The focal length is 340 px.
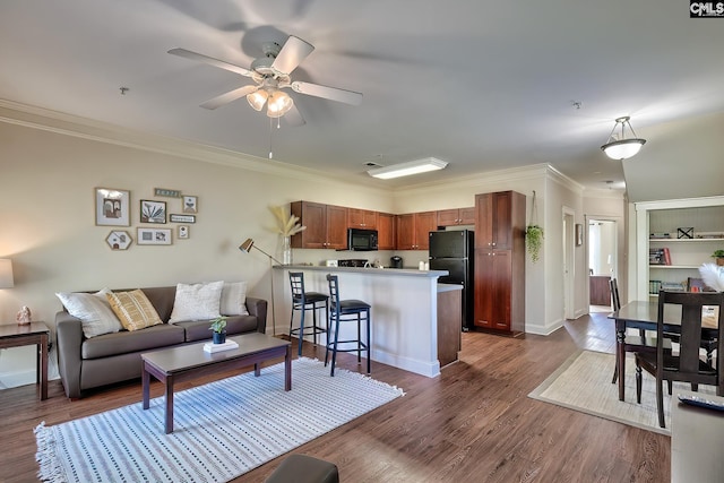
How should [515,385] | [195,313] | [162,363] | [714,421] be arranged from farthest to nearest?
[195,313] > [515,385] > [162,363] > [714,421]

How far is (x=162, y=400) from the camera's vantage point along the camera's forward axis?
302 cm

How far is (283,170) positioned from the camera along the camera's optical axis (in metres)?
5.57

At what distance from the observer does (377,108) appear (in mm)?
3340

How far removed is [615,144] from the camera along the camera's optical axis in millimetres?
3404

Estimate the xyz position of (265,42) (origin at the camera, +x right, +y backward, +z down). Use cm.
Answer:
(-65, -229, -134)

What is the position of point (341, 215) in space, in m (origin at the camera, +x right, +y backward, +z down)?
(-0.38, -6.22, -0.48)

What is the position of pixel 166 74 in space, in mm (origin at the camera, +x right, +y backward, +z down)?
(-1549, -2693, -1329)

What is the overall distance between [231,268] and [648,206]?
5.80 meters

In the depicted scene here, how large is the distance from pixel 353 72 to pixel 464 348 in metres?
3.73

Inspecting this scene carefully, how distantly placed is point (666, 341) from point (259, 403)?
148 inches

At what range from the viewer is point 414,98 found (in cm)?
314

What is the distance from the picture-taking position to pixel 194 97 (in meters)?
3.14

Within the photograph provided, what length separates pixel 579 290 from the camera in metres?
7.01

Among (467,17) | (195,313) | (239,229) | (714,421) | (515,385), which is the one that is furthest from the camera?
(239,229)

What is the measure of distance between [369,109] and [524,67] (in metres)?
1.41

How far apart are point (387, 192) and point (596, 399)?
542cm

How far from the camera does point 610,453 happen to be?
2.26 metres

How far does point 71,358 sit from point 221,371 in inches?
57.9

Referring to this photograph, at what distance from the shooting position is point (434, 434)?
248 cm

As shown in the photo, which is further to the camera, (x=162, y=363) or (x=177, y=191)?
(x=177, y=191)

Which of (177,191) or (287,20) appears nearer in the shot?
(287,20)
